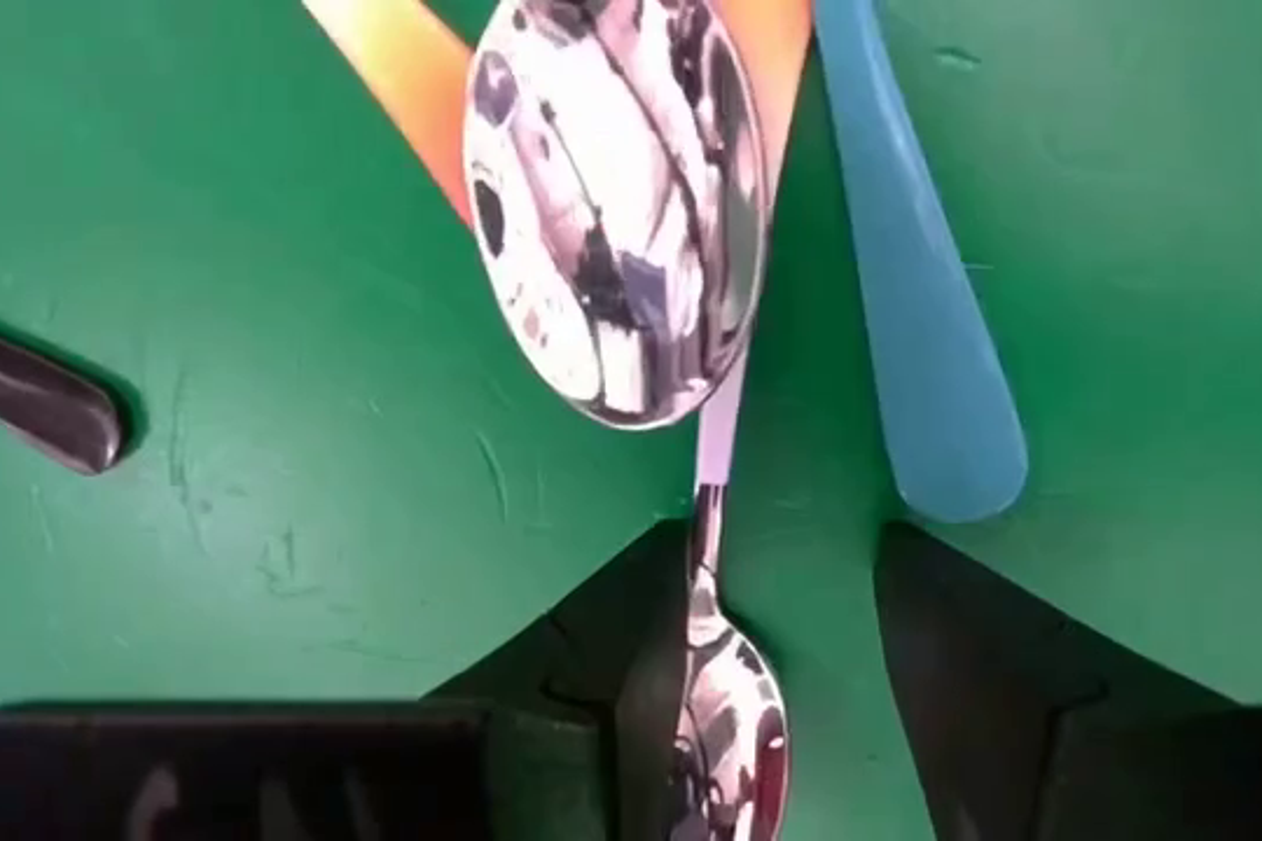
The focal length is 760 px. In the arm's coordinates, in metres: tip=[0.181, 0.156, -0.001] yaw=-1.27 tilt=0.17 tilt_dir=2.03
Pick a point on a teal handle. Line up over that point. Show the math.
Teal handle: pixel (957, 442)
Where the gripper would land: (783, 534)
Offset right in the image ≈ 0.023 m
Offset up in the image ≈ 0.017 m
Image right, in the arm's axes = (cos(yaw), sin(yaw)) = (cos(-1.27), sin(-1.27)) = (0.296, -0.955)
Image up, in the arm's axes = (-sin(yaw), cos(yaw)) = (0.955, 0.296)
Move = offset right × image right + offset up × image up = 0.023 × (0.296, -0.955) + 0.017 × (0.955, 0.296) = (0.023, -0.017) m
Target = tip + move = (0.181, 0.156) + (0.023, -0.017) = (0.204, 0.139) m
Distance to move = √(0.023² + (-0.017)²) = 0.029 m
Already lined up (within 0.02 m)? 0.029 ≥ 0.02, so no
